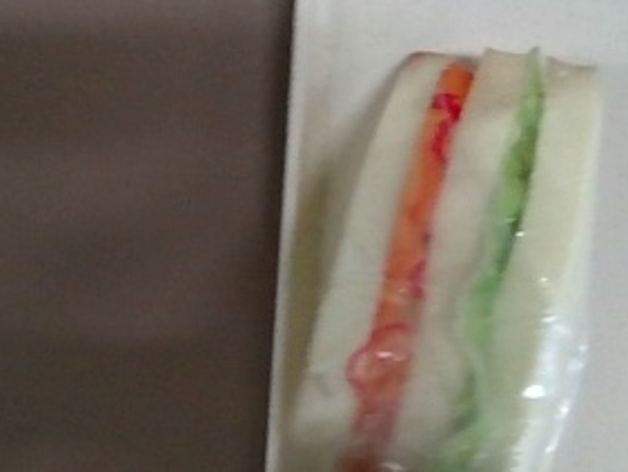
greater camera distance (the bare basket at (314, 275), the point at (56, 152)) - not in the image
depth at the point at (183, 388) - 249 mm
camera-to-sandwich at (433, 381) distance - 159 mm
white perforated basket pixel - no white perforated basket in this image
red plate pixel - red plate not visible
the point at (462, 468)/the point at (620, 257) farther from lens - the point at (620, 257)
